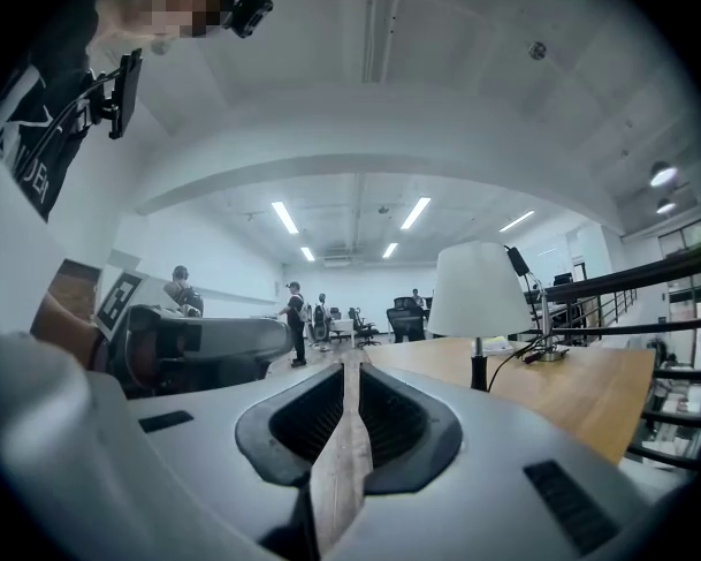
The nearer to the camera, of the lamp at [479, 292] and the spot at pixel [301, 153], is the lamp at [479, 292].
Relative to the camera, the spot at pixel [225, 137] sits at a depth of 119 centimetres.
Seen from the camera, the spot at pixel [306, 136] lies at a depth of 118 centimetres.
The camera sees the spot at pixel [315, 361] at a depth of 353 centimetres.
Relative to the camera, the spot at pixel [268, 127] sits at a depth of 120 centimetres.
Measured from the camera, the spot at pixel [466, 156] is 119 centimetres away.
The camera sees the spot at pixel [348, 123] at a depth of 121 centimetres.
The real-world distance between the lamp at [479, 292] and the spot at pixel [268, 127] is approximately 197 centimetres.
